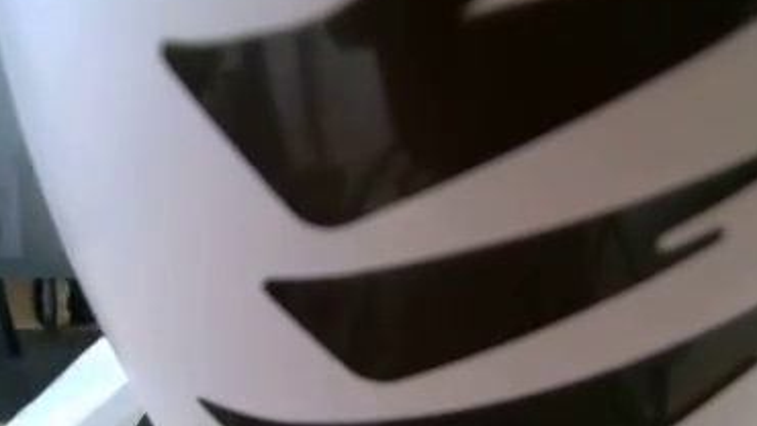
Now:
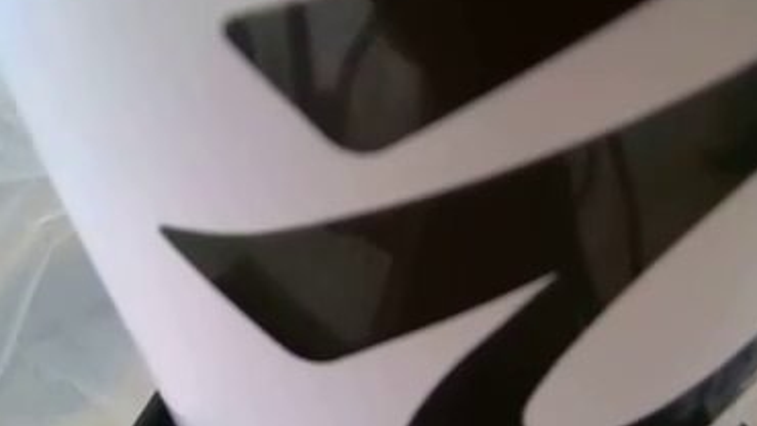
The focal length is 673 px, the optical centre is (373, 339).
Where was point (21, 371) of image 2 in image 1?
out of view
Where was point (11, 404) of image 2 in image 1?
out of view
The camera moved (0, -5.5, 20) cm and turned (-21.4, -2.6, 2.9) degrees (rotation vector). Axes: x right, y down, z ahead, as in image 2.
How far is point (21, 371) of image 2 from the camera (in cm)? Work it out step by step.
Same point in image 1: out of view, so can't triangulate
Depth by eye ≈ 16.0 cm
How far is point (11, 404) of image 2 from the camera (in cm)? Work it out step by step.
Same point in image 1: out of view, so can't triangulate
Depth by eye ≈ 15.8 cm
